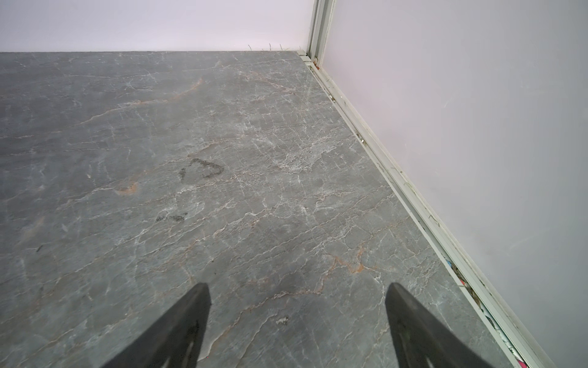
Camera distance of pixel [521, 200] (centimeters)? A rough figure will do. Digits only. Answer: 23
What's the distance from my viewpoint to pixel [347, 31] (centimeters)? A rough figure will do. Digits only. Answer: 43
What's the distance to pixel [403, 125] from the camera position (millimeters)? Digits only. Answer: 349
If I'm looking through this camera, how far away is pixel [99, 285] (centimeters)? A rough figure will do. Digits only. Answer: 17
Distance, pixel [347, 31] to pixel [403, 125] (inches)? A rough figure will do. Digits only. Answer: 9
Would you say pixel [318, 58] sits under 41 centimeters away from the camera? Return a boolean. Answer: False
